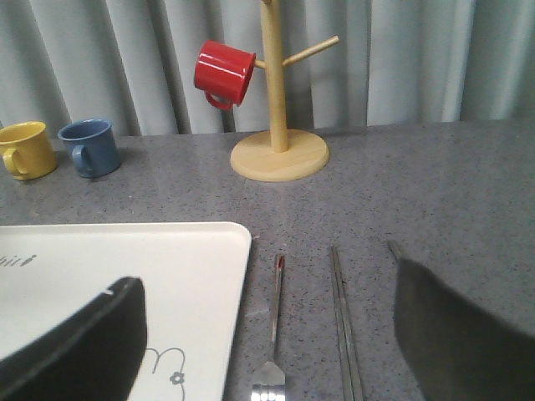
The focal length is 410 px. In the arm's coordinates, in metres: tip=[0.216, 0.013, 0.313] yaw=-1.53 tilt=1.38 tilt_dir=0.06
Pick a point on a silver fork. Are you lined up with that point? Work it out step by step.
Silver fork: at (268, 378)
Spot straight below the gripper: below the image
Error right in the image ~ -0.028 m
Error up in the image ~ 0.115 m
Image right, in the arm's axes = (cos(yaw), sin(yaw)) = (cos(-1.53), sin(-1.53)) = (0.041, -0.999)
Image up, in the arm's axes = (-sin(yaw), cos(yaw)) = (0.999, 0.041)
Move = error right * image right + error up * image up = -0.028 * (0.041, -0.999) + 0.115 * (0.999, 0.041) = (0.114, 0.033) m
New position = tip + move = (0.216, 0.013) + (0.114, 0.033) = (0.330, 0.046) m
Distance to move = sqrt(0.114**2 + 0.033**2) = 0.119 m
Lined up (within 0.02 m)? 0.119 >= 0.02, so no
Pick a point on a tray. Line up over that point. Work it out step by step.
Tray: at (190, 265)
Spot straight below the gripper: below the image
Error right in the image ~ -0.109 m
Error up in the image ~ 0.246 m
Image right, in the arm's axes = (cos(yaw), sin(yaw)) = (cos(-1.53), sin(-1.53)) = (0.041, -0.999)
Image up, in the arm's axes = (-sin(yaw), cos(yaw)) = (0.999, 0.041)
Move = error right * image right + error up * image up = -0.109 * (0.041, -0.999) + 0.246 * (0.999, 0.041) = (0.241, 0.119) m
New position = tip + move = (0.216, 0.013) + (0.241, 0.119) = (0.457, 0.132) m
Distance to move = sqrt(0.241**2 + 0.119**2) = 0.269 m
Lined up to begin with (within 0.02 m)? 0.269 >= 0.02, so no
